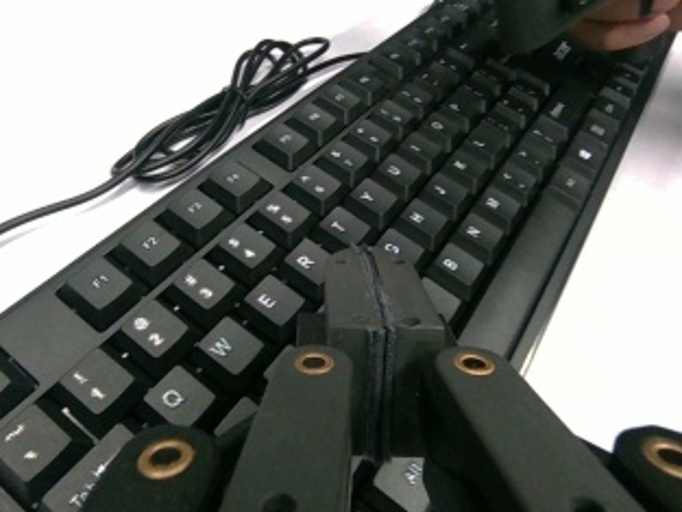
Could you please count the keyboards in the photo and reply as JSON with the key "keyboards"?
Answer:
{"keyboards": 1}
is the surface at (64, 395) nearer to camera compared to the keyboard near (221, 247)
Answer:
Yes.
distance from camera to the surface at (561, 375)?
Answer:
About 6.5 inches.
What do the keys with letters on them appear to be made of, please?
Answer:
They appear to be made of black plastic.
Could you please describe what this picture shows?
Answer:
A black gripper is positioned over a black computer keyboard on a white surface, with a coiled black cable beside it and part of a person's hand at the top right.
At what distance from the camera does the surface at (558, 410) appear?
Answer:
About 6.2 inches.
Would the surface at (589, 306) be more than 3.3 inches from the camera in this shot?
Answer:
Yes.
